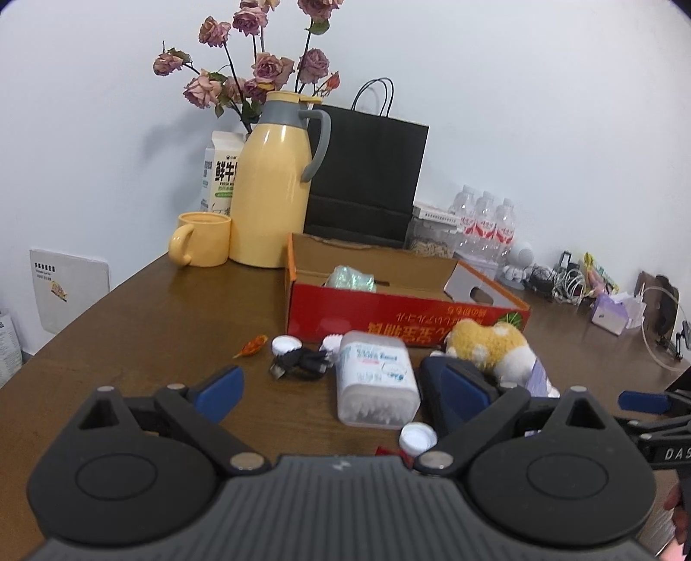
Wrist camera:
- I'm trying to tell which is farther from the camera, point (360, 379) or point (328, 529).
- point (360, 379)
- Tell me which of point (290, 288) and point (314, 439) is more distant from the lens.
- point (290, 288)
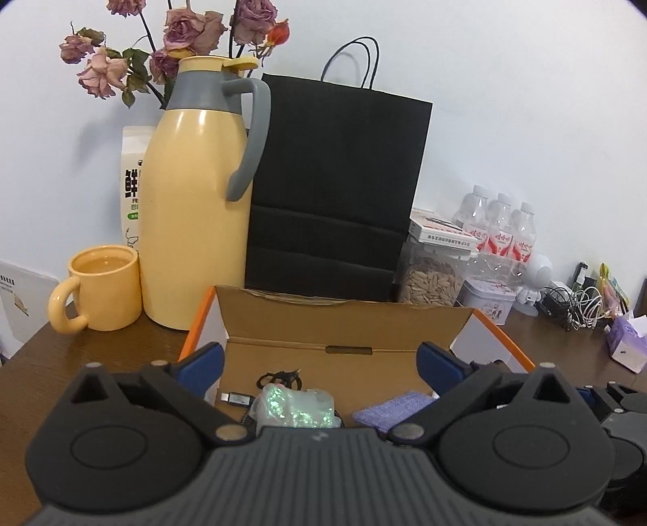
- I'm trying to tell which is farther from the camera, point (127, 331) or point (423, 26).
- point (423, 26)
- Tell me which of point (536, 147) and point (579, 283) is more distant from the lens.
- point (579, 283)
